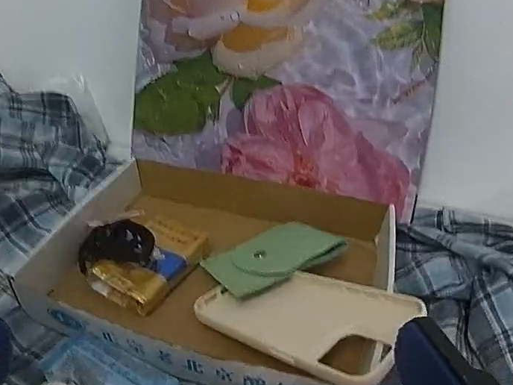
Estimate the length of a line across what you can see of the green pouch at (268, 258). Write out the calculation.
Real size ≈ 9.0 cm
Edge pixels: (217, 282), (326, 232)
Apparent size = sqrt((326 - 217)^2 + (282 - 232)^2) = 120 px
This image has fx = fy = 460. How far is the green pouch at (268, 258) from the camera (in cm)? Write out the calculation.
Depth = focal length * real size / apparent size = 460 * 9.0 / 120 = 34.5 cm
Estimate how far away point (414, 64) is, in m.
0.34
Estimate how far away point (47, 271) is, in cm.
32.3
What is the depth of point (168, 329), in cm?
29.8
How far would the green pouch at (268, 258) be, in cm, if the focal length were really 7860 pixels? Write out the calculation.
Depth = focal length * real size / apparent size = 7860 * 9.0 / 120 = 589.5 cm
